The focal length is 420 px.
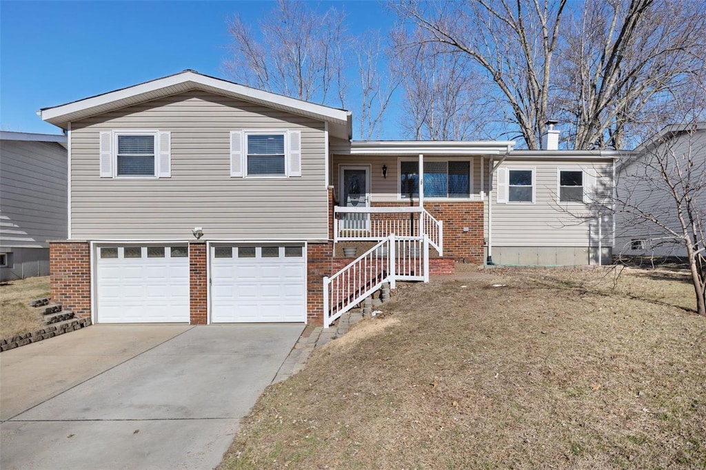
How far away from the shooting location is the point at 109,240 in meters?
9.70

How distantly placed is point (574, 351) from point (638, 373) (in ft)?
2.08

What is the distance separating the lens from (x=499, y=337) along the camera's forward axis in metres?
5.15

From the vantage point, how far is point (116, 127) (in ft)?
31.9

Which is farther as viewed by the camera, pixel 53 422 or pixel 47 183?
pixel 47 183

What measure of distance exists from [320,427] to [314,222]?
20.5ft

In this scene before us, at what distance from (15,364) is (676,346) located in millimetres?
9033

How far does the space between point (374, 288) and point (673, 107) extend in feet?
23.0

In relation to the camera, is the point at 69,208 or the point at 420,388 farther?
the point at 69,208

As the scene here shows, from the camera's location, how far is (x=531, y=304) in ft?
21.4

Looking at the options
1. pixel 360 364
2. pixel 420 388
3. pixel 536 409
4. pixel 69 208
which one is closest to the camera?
pixel 536 409

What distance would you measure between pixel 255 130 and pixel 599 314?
778 cm

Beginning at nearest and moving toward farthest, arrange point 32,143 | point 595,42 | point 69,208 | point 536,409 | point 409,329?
1. point 536,409
2. point 409,329
3. point 69,208
4. point 32,143
5. point 595,42

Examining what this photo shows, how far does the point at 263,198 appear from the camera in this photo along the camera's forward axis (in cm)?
976

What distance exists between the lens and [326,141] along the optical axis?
978 cm

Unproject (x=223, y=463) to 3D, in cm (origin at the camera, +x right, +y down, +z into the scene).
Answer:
(-109, 192, 354)

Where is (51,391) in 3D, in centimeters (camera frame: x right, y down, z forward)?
(-387, 201, 539)

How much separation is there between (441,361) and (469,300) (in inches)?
104

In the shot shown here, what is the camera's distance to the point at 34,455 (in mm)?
3795

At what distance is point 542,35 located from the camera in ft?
66.5

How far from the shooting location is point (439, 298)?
24.8ft

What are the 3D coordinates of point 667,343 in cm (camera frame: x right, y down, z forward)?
(348, 120, 464)

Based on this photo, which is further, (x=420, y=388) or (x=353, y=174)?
(x=353, y=174)
